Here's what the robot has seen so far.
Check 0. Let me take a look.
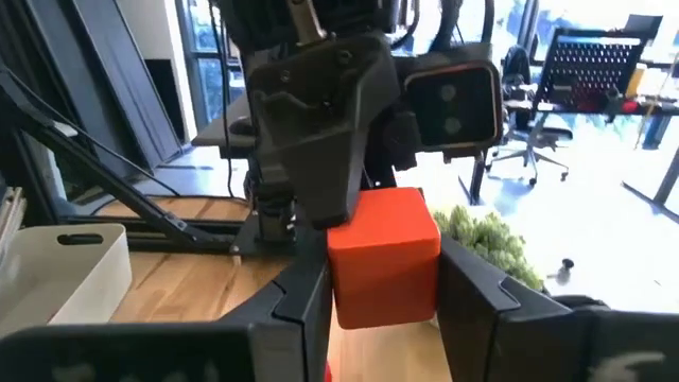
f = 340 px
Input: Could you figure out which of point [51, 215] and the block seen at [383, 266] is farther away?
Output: point [51, 215]
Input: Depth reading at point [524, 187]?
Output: 2897 millimetres
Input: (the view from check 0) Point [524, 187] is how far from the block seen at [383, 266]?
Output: 3184 millimetres
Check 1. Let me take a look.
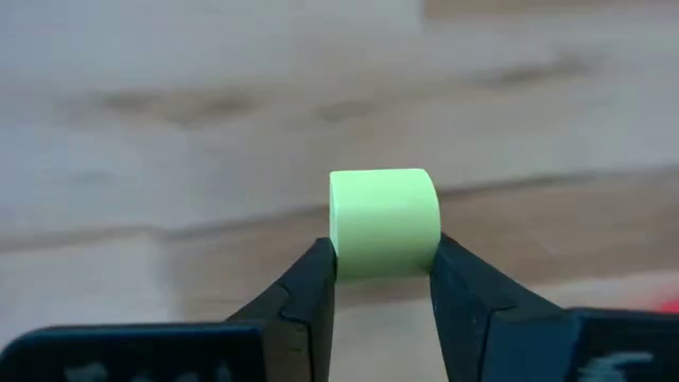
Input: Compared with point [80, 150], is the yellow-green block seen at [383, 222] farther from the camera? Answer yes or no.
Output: no
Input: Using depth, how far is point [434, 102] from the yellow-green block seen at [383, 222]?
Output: 51 millimetres
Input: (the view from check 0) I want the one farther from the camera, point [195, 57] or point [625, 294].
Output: point [195, 57]
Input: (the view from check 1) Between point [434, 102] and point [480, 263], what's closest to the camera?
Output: point [480, 263]
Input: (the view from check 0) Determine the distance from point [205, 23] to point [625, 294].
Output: 3681 millimetres
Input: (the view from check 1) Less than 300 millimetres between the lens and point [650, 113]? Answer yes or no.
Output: yes
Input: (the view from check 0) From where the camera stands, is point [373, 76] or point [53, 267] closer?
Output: point [373, 76]
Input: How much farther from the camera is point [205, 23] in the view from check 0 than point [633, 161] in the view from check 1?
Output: 2992 millimetres
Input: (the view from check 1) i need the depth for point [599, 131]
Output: 125 millimetres
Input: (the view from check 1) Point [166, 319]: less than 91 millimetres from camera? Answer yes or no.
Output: no
